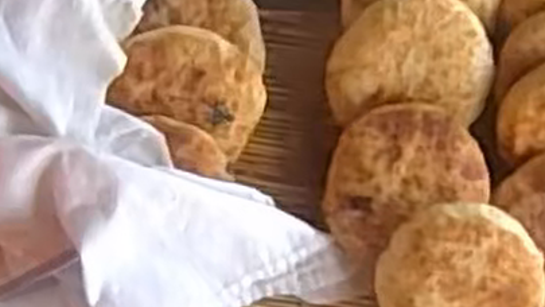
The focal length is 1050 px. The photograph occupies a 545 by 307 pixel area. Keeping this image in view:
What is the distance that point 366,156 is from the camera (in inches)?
24.06

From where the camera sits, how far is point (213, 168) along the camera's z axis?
0.598 meters

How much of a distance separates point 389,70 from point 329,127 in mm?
51

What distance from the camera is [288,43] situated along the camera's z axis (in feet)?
2.173

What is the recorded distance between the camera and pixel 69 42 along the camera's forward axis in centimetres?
58.2

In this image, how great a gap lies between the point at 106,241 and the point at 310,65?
0.572ft

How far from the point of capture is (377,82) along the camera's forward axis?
62.5cm

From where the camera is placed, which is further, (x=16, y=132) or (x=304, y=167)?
(x=304, y=167)

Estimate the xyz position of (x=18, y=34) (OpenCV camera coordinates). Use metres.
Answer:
(-0.141, -0.066, 0.572)

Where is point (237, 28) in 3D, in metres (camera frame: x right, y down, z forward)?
(-0.021, -0.074, 0.625)

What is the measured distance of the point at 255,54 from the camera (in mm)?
621

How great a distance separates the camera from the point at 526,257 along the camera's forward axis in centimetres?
59.3

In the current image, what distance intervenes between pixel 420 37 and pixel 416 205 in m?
0.097

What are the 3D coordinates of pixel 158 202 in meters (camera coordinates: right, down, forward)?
(-0.062, 0.027, 0.563)

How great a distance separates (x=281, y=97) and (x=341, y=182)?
0.070m

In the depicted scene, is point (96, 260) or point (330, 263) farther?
point (330, 263)

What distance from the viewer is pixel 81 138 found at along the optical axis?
0.551 metres

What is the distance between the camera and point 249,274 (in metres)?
0.603

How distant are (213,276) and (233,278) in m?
0.013

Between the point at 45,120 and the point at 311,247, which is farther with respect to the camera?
the point at 311,247

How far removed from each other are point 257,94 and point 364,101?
0.065 meters
